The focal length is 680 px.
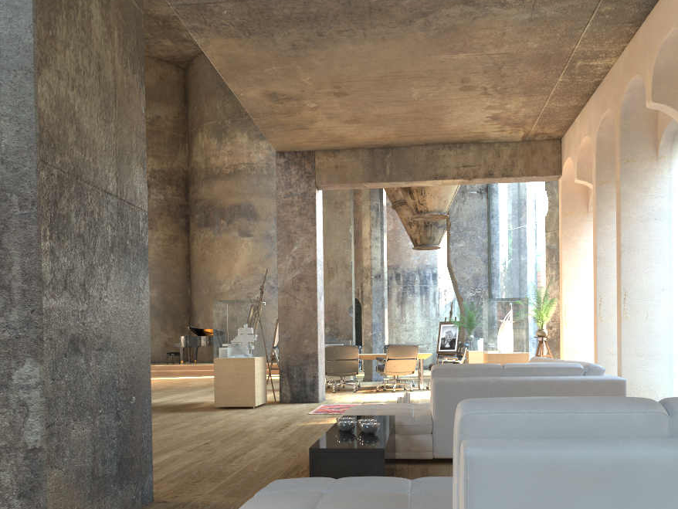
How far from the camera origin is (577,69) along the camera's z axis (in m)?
7.80

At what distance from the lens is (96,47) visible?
3435 mm

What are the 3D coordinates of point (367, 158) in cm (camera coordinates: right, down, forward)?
(43, -142, 1058)

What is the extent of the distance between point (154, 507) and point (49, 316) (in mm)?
1347

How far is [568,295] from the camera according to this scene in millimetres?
10025

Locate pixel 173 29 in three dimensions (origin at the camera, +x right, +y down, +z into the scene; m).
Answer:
(-5.55, -7.43, 24.24)

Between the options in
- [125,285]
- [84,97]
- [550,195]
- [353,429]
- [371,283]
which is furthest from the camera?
[371,283]

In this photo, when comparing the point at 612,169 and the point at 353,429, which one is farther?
the point at 612,169

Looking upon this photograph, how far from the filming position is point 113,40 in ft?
11.9

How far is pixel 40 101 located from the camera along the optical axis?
2885 millimetres

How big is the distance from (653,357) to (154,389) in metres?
10.4

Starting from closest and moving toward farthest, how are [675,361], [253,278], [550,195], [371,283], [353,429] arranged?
[353,429] → [550,195] → [371,283] → [253,278] → [675,361]

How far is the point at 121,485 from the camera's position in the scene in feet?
10.9

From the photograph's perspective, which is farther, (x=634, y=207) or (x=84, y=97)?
(x=634, y=207)

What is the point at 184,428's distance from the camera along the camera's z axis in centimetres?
719

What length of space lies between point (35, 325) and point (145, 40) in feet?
79.2

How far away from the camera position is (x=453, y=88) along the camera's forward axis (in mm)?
8288

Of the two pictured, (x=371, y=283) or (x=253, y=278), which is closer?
(x=371, y=283)

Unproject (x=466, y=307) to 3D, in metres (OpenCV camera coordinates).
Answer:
(2.99, 1.22, 15.83)

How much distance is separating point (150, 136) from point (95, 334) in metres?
24.0

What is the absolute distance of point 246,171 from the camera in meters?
24.9

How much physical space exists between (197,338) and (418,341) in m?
7.56

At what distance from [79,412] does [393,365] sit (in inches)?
378
